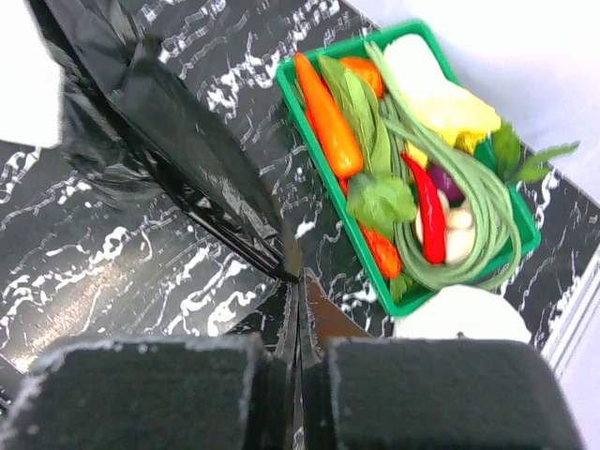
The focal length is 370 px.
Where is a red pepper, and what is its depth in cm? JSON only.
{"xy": [429, 205], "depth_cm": 47.2}
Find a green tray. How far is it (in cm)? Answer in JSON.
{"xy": [352, 47], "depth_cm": 51.8}
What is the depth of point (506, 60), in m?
0.509
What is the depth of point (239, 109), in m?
0.539
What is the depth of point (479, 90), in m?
0.576
